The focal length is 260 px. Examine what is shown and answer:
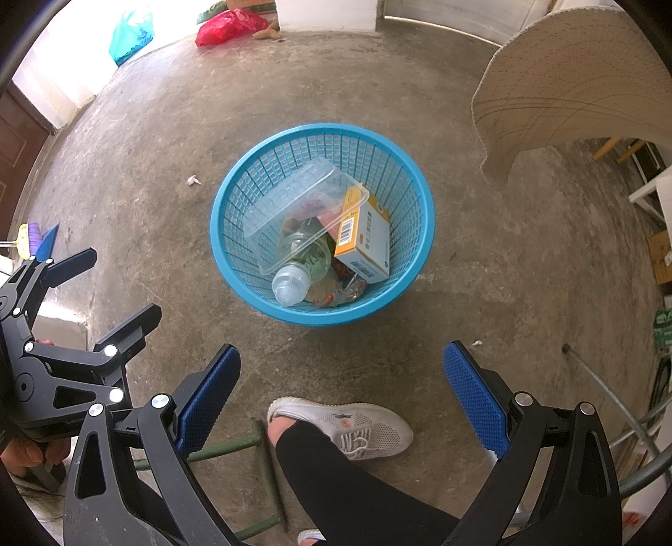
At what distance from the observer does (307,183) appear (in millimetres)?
310

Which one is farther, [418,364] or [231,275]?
[418,364]

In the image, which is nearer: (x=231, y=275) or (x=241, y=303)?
(x=231, y=275)

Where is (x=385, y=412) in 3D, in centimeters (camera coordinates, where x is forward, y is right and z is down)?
(39.1, 7.6, 23.2)

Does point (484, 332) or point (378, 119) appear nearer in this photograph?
point (484, 332)

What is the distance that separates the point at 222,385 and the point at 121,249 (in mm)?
660

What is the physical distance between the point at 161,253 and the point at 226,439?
0.42 metres

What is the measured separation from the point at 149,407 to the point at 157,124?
93.4 centimetres

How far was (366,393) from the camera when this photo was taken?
0.42m

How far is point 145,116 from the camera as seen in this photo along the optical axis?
1.992ft

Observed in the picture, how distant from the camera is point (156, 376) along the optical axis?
42.2cm

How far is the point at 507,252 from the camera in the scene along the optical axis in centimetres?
47.8

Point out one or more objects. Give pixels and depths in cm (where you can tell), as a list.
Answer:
- curved mat (567,80)
- clear bottle (294,282)
- blue mesh basket (235,261)
- small white scrap (193,181): 52.1 cm
- clear plastic tray (294,202)

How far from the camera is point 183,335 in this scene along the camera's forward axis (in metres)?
0.44

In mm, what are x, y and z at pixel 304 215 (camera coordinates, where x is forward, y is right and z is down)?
(323, -46, -77)

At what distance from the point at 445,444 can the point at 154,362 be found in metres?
0.62

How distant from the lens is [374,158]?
0.31m

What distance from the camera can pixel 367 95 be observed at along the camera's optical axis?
0.58 meters
